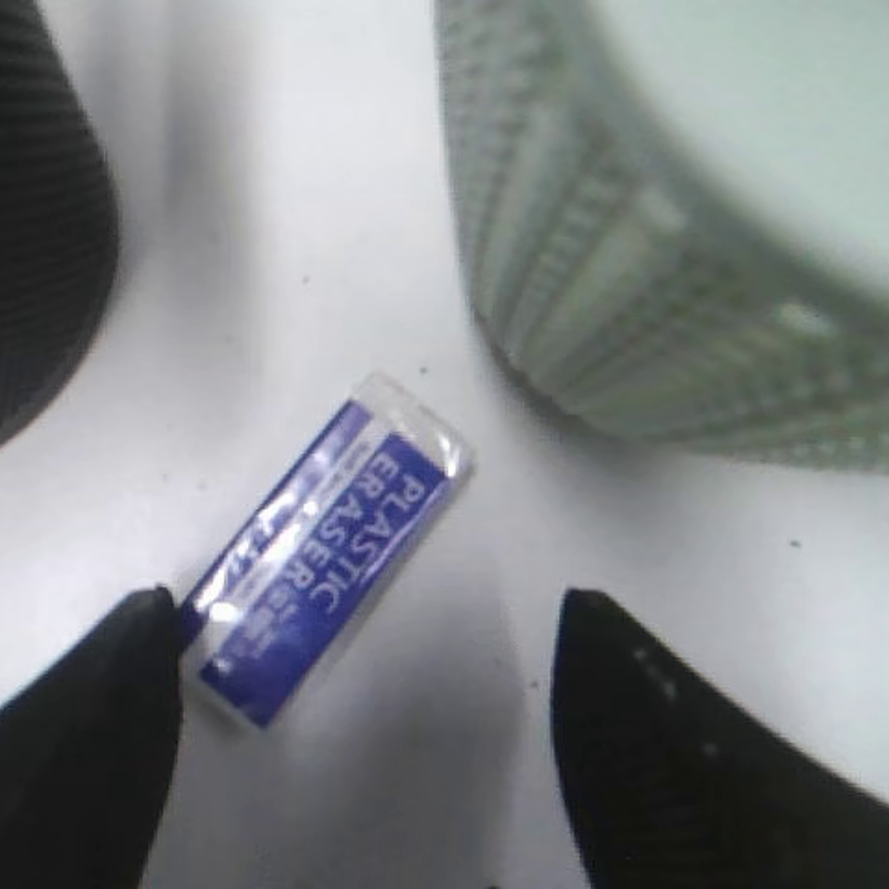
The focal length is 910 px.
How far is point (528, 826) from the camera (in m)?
0.131
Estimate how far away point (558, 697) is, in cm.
11.6
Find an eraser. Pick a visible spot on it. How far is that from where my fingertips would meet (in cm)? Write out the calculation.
Where the fingertips would meet: pixel (362, 650), depth ≈ 12.0 cm
Eraser: pixel (330, 545), depth ≈ 13.2 cm
Forward = object depth - fingertip depth = 13.2 - 12.0 = 1.2 cm
Right of the fingertips ≈ -0.4 cm
Down from the fingertips ≈ -1.2 cm
Total distance = √(forward² + right² + down²) = √(1.2² + (-0.4)² + (-1.2)²) = 1.7 cm
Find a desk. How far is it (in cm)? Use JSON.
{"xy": [310, 260], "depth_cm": 14.6}
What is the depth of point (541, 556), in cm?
13.9
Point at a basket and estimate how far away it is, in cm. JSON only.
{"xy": [641, 278], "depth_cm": 6.4}
